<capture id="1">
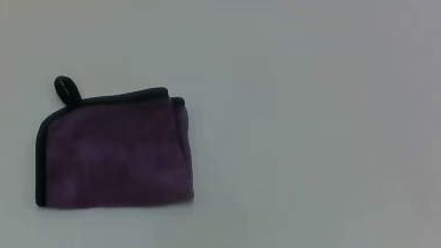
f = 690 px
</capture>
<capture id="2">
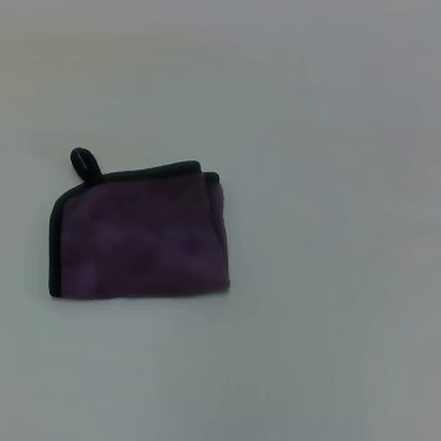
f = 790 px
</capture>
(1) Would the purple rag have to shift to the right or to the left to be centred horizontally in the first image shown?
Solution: Right
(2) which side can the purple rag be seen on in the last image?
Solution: Left
